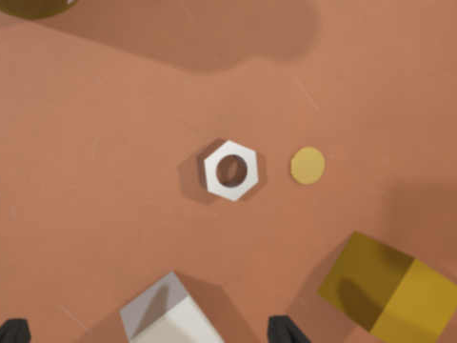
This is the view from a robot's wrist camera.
### my fingertips and the block at [167, 316], less than 20 cm apart? True or false?
true

### my fingertips and the block at [389, 292], less than 6 cm apart? True or false?
false

### my fingertips and the coin at [307, 165], less than 6 cm apart? True or false?
false

### my fingertips and the nut at [240, 176], less than 6 cm apart? True or false?
false

### my fingertips and the spot at pixel [400, 176], less than 46 cm apart? True or false?
true

### my fingertips and the spot at pixel [352, 50], less than 8.7 cm apart? True or false?
false

